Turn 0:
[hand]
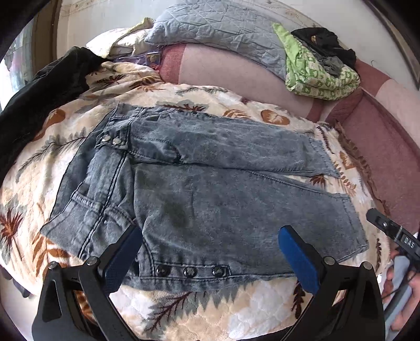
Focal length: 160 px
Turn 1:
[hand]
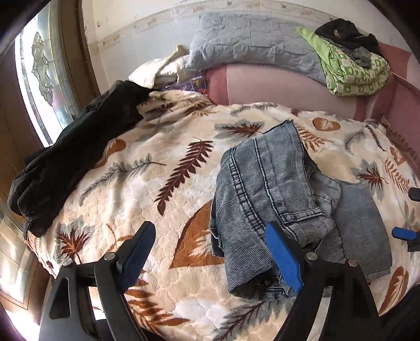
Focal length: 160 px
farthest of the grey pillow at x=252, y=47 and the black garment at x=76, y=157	The grey pillow
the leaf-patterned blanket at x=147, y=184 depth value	294mm
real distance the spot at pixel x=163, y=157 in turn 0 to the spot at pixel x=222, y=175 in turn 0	101mm
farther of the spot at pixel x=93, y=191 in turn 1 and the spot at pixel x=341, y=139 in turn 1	The spot at pixel x=341, y=139 in turn 1
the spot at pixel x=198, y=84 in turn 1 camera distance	604mm
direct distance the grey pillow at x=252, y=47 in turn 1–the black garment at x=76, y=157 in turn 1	704mm
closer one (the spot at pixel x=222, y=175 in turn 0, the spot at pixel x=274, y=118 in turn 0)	The spot at pixel x=222, y=175 in turn 0
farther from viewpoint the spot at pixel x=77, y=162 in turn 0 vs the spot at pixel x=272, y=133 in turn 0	The spot at pixel x=272, y=133 in turn 0
